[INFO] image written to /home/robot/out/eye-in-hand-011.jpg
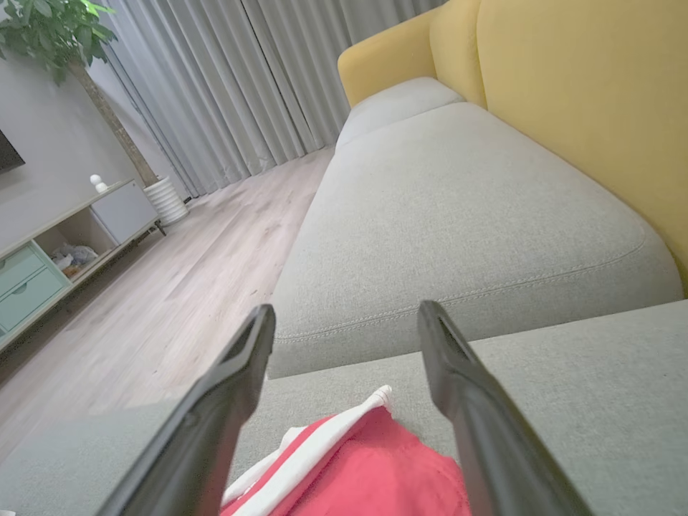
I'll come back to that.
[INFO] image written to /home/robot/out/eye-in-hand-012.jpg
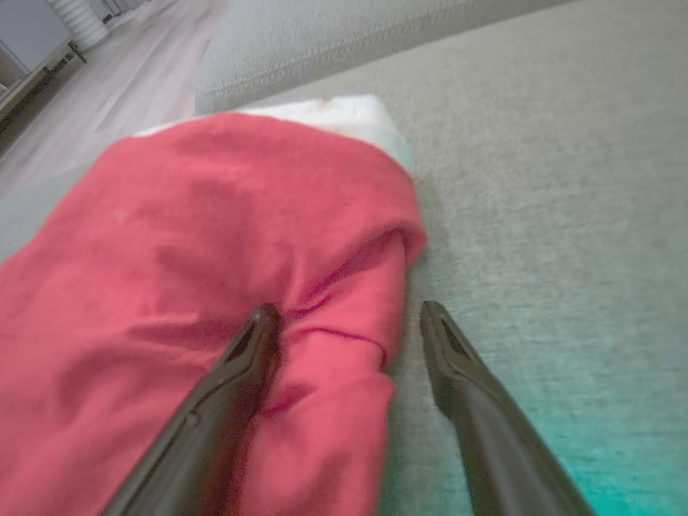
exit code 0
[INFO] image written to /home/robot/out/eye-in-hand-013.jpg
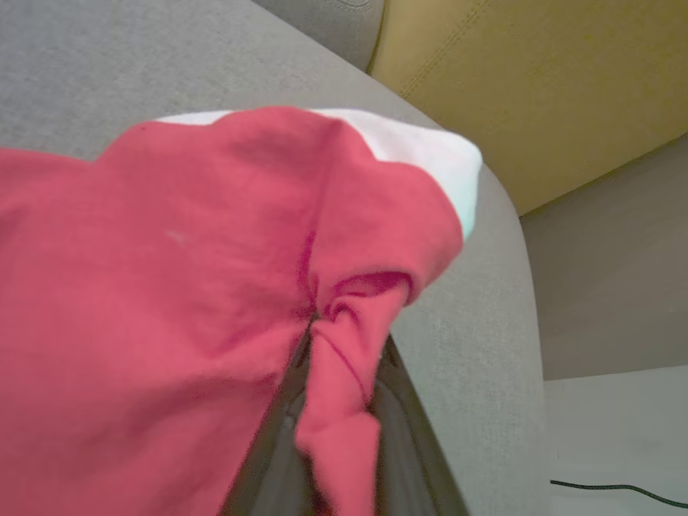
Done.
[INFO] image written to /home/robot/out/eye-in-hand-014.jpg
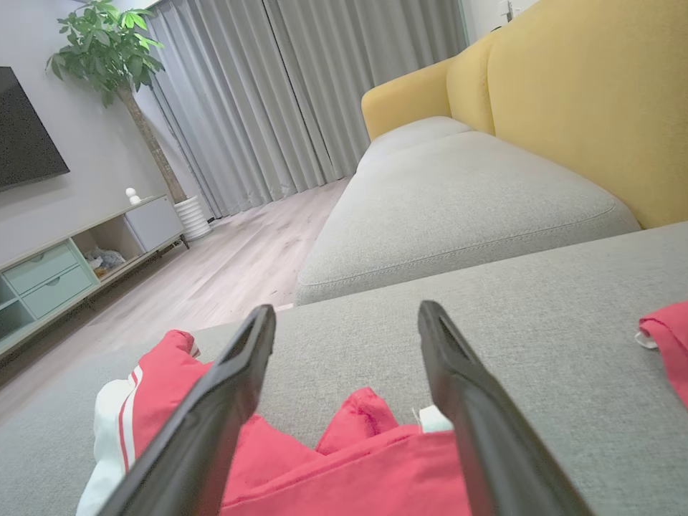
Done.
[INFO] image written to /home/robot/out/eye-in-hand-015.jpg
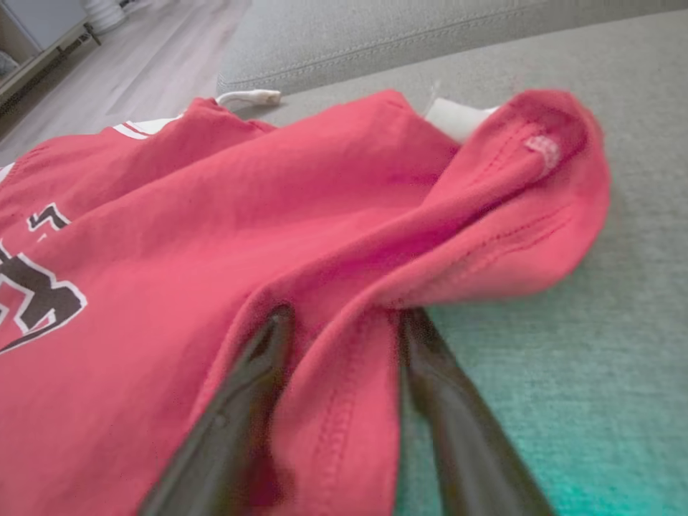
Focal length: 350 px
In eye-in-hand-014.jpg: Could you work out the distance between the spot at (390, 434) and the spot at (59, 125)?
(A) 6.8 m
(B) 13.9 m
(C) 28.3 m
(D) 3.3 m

D

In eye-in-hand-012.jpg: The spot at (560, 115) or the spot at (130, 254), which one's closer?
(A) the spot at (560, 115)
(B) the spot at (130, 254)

B

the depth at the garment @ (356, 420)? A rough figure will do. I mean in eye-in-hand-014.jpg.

0.2 m

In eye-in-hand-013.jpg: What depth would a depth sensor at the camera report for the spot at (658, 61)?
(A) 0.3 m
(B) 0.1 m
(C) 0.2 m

A

